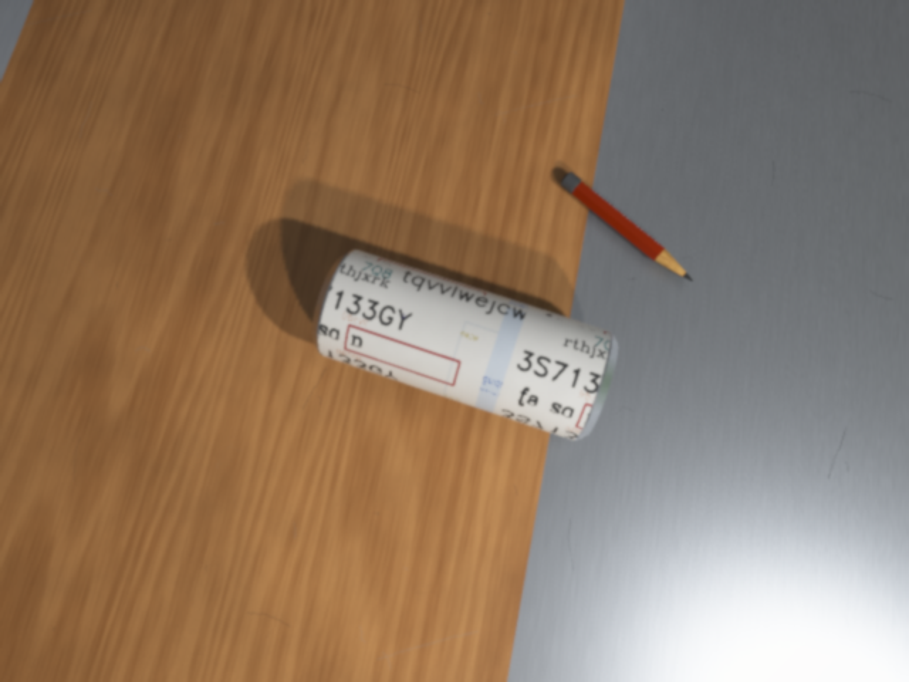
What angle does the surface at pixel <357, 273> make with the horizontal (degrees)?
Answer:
22
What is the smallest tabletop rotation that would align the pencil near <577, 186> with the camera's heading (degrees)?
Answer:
45
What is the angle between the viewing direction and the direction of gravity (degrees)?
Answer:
13
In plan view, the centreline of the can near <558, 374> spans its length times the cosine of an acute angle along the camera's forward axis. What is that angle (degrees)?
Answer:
69
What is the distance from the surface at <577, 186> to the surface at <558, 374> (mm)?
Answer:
119
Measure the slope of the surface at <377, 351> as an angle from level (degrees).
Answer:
49
